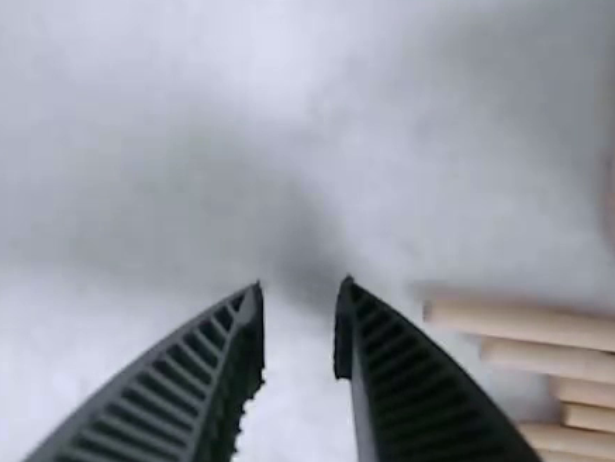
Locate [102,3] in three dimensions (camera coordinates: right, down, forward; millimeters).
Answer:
(-39, -43, 118)

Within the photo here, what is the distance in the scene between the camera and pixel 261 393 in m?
0.14

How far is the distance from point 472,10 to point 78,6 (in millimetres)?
74

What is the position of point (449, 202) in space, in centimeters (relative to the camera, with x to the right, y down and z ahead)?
(2.8, -0.6, 12.8)

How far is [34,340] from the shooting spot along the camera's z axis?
0.14 meters

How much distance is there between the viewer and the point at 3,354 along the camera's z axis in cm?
14.0

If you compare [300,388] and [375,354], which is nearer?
[375,354]

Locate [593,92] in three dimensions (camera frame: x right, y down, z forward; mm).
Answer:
(54, -26, 121)

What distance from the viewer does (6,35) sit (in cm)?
12.0

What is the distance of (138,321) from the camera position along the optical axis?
0.14 meters

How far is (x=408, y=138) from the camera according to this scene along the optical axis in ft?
0.41

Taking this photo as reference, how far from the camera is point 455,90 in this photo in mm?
121

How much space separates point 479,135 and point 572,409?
5.9 cm

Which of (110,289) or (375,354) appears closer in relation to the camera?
(375,354)

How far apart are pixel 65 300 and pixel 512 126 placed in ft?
0.32

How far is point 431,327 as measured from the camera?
0.14m

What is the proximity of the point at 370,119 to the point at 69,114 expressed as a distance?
60mm

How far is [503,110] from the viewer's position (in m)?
0.12

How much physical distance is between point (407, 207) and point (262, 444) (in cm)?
6.2
